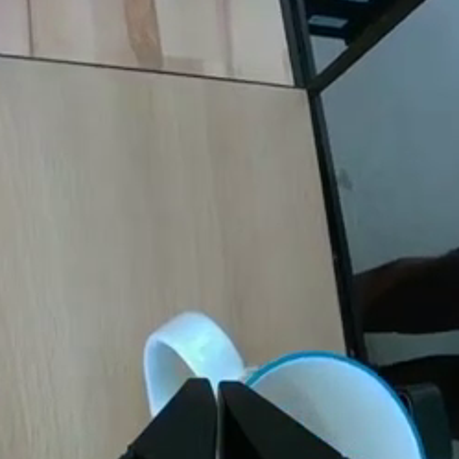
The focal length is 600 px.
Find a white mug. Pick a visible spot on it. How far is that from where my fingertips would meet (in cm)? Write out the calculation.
Where the fingertips would meet: at (217, 405), depth ≈ 11.0 cm
White mug: at (317, 386), depth ≈ 21.6 cm
Forward = object depth − fingertip depth = 21.6 − 11.0 = 10.6 cm
Right of the fingertips ≈ 4.6 cm
Down from the fingertips ≈ 1.2 cm
Total distance = √(forward² + right² + down²) = √(10.6² + 4.6² + 1.2²) = 11.6 cm
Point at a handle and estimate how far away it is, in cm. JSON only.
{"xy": [190, 351], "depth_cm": 19.9}
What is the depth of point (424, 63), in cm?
157.5
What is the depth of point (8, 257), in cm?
27.9
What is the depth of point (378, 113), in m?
1.483
